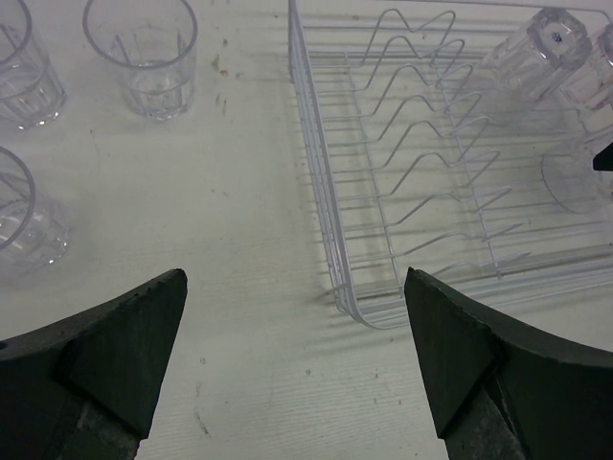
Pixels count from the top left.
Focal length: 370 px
- Would the gripper still be short of the cup near <144, 37> after advancing 0.2 metres in the direction it points? Yes or no?
- Yes.
- What is the current distance between the fingertips and the dish rack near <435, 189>?
- Around 0.306 metres.
- What's the left-right separation from the fingertips to the cup near <144, 37>?
- 0.149 metres left.
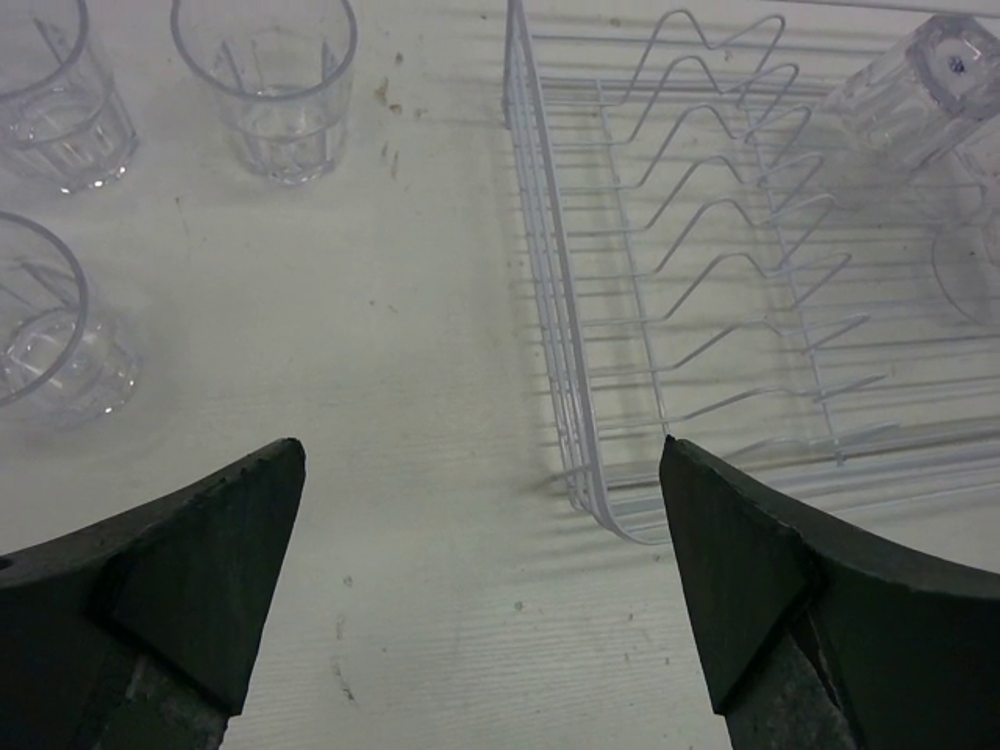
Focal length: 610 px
- Would the gripper still be short of the dish rack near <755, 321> after advancing 0.5 metres in the direction it points? Yes or no?
- No.
- What is the current distance between the fingertips and the cup near <275, 61>?
- Around 0.328 metres.
- What's the left-right separation from the fingertips to the dish rack?
- 0.171 metres right.
